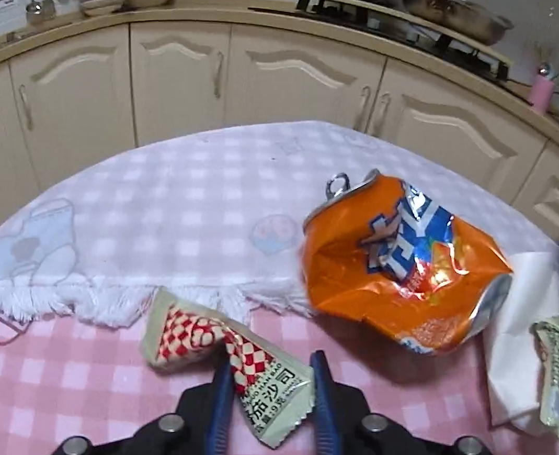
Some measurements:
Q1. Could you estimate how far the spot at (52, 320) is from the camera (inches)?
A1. 4.7in

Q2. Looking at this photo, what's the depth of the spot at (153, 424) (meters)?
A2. 0.068m

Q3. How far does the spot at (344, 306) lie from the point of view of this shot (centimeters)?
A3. 13.0cm

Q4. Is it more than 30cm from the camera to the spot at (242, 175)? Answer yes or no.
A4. no

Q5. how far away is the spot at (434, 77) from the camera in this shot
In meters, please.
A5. 0.593m

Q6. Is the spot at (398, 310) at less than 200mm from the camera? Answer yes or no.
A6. yes

